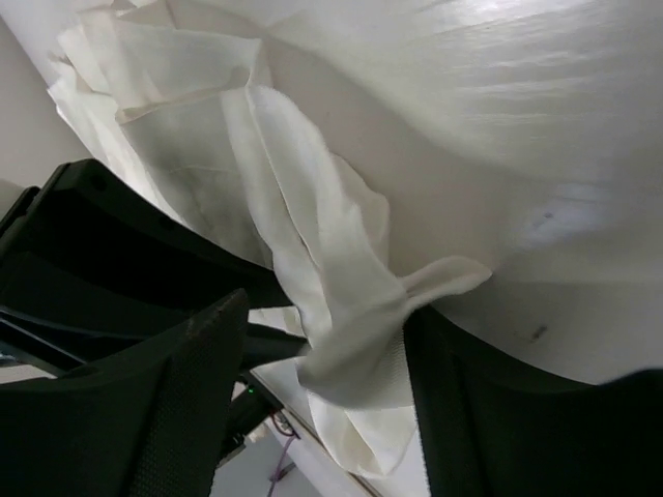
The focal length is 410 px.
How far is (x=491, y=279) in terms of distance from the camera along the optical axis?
11.4 centimetres

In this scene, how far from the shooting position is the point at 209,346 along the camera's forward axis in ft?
0.337

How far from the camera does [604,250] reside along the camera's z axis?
0.273 feet

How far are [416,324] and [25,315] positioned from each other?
0.129 metres

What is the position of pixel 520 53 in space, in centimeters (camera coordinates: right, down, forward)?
(3.3, -3.6, 7.5)

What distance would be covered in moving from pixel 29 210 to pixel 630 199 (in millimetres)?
194

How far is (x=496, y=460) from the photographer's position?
0.062 m

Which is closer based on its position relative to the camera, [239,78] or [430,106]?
[430,106]

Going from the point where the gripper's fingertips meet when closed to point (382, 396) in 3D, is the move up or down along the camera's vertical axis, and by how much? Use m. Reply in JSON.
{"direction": "down", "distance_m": 0.033}

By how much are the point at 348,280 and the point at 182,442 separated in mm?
63

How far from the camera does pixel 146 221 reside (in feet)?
0.582

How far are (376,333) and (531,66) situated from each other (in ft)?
0.277

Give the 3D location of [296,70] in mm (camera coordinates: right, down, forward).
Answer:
(-15, -56, 129)

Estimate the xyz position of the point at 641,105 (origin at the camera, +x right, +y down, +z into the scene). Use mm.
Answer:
(49, -23, 65)

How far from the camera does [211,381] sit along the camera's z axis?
10.5 centimetres

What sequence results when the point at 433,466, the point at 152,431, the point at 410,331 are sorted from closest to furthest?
the point at 152,431 → the point at 433,466 → the point at 410,331

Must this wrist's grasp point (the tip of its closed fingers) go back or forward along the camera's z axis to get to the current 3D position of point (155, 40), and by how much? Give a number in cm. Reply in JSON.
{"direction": "forward", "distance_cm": 2.8}

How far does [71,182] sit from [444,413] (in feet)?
0.536

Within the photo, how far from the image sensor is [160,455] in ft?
0.249

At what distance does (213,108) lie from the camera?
166 mm

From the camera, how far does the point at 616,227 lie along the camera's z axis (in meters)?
0.079

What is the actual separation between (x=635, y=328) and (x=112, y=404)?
0.102m

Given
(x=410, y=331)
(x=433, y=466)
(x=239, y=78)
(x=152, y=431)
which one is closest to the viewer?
(x=152, y=431)

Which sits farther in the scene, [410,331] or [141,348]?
[410,331]

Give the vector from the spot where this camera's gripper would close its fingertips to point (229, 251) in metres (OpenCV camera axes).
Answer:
(-0.054, -0.017, 0.067)

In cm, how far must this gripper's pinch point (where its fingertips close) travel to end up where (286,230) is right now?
3.8

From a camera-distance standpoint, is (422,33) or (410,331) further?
(410,331)
